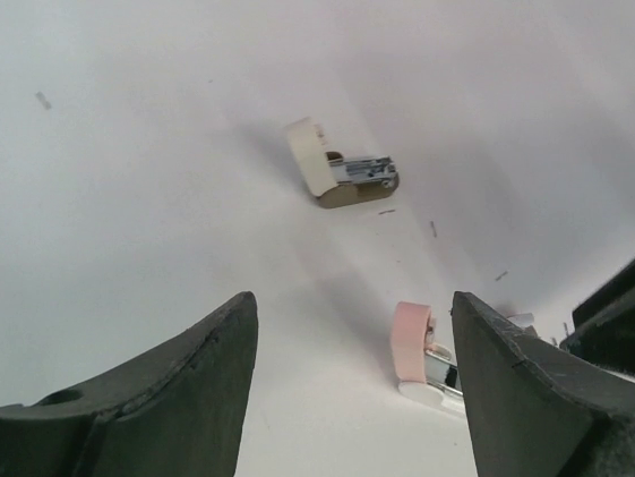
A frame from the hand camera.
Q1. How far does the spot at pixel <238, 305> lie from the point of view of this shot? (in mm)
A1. around 134 mm

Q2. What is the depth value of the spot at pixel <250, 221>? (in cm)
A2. around 29.7 cm

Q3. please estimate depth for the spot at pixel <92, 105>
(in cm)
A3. around 30.5 cm

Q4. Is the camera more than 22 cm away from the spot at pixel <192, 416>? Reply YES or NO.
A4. NO

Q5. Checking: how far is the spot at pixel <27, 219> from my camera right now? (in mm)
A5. around 264 mm

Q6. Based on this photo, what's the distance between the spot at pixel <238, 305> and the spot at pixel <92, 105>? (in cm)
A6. around 22.6 cm

